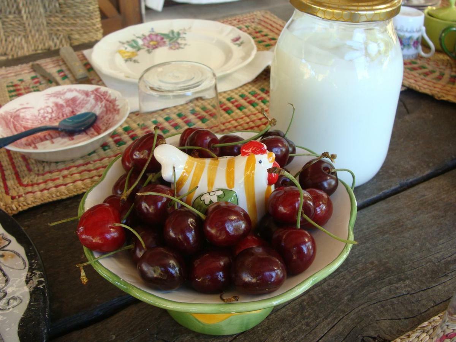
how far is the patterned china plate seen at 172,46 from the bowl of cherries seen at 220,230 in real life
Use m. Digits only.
0.410

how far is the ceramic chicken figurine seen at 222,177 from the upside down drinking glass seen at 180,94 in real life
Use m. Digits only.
0.203

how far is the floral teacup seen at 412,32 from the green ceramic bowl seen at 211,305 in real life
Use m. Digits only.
0.469

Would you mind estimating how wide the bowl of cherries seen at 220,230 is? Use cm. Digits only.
17.8

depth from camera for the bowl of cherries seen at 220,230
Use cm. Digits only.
39.5

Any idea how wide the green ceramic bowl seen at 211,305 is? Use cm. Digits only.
15.9

